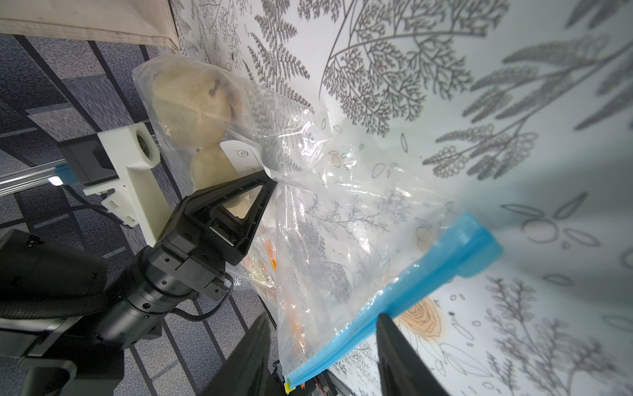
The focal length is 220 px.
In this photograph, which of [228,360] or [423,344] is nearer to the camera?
[228,360]

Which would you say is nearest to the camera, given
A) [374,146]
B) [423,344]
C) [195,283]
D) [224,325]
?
[374,146]

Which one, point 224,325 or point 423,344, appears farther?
point 224,325

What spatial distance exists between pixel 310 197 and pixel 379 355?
0.116 meters

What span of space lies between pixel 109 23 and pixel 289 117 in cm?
31.3

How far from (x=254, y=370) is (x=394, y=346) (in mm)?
47

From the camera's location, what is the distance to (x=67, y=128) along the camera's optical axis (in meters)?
0.588

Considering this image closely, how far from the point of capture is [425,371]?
0.065 metres

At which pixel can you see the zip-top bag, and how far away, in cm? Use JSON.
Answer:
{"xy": [343, 222], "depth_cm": 15.9}

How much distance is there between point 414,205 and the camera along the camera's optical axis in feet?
0.337

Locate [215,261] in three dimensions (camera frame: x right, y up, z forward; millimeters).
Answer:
(-91, -50, 193)

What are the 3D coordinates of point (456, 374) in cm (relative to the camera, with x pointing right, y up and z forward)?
(7.7, -9.2, 12.5)

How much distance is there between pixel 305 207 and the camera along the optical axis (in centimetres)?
19.9

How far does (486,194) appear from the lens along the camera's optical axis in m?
0.077

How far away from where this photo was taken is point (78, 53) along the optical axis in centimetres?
46.6

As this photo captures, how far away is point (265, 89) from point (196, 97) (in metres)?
0.086

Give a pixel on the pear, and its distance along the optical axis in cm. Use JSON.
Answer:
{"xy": [188, 102], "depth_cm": 21.3}

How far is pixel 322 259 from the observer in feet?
0.696

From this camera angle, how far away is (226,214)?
0.699ft

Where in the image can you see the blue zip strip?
[410,284]
